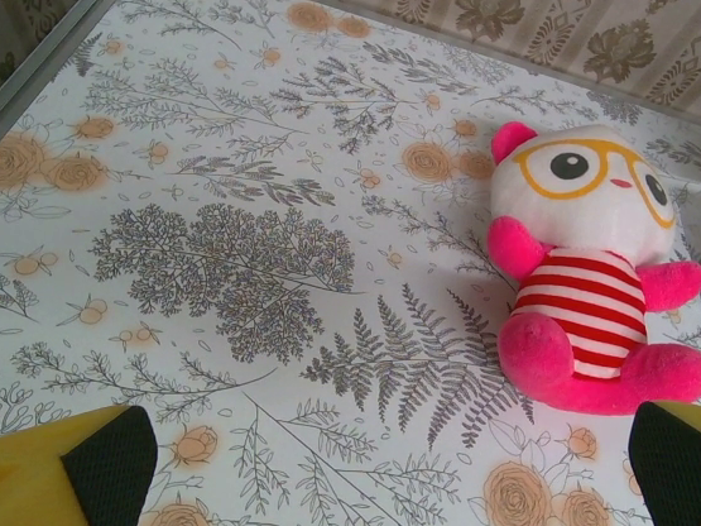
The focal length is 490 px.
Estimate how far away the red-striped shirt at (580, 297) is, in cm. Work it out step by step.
True size: about 6.9 cm
Endpoints: (542, 261), (634, 348)
Size in pixels = sqrt((634 - 542)^2 + (348 - 261)^2) = 127 px
Distance = focal length * true size / size in pixels = 490 * 6.9 / 127 = 26.6 cm
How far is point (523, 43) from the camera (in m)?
0.500
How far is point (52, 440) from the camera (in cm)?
7.6
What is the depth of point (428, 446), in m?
0.274
